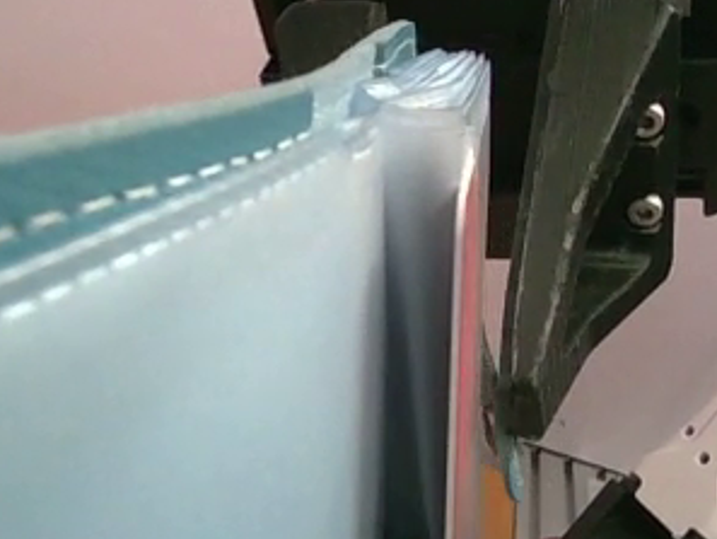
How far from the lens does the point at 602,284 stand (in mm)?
175

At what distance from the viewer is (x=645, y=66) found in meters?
0.155

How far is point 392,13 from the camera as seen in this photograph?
0.602 ft

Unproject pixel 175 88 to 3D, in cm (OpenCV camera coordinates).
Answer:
(-13.9, -13.9, 74.1)

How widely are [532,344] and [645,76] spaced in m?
0.053

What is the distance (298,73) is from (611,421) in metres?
0.668

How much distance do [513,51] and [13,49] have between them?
659 mm

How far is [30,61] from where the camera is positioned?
0.756 metres

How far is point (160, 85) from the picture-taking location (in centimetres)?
74.2

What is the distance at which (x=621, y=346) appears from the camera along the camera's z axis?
0.758 metres

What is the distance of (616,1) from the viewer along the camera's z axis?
0.162m

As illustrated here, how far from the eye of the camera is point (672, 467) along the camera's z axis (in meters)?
0.448

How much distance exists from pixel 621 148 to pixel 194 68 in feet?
2.030

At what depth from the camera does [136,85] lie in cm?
74.6

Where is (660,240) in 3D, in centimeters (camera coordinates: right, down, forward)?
(6.0, -0.6, 18.3)

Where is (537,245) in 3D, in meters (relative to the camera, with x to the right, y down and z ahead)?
(0.027, -0.004, 0.143)
